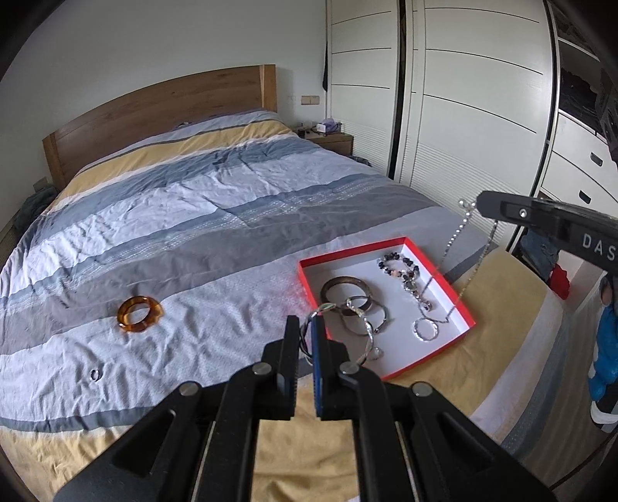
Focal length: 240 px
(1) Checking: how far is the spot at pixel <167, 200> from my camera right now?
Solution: 25.5 inches
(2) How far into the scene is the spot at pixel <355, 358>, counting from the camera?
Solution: 11.1 inches
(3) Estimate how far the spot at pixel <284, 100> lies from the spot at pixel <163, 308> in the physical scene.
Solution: 73.4 inches
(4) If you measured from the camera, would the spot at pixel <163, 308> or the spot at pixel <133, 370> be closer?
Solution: the spot at pixel <133, 370>
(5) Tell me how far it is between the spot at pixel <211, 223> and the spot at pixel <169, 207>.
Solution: 8.4 inches
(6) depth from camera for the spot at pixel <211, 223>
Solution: 20.7 inches
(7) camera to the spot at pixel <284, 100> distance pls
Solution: 63.0 inches
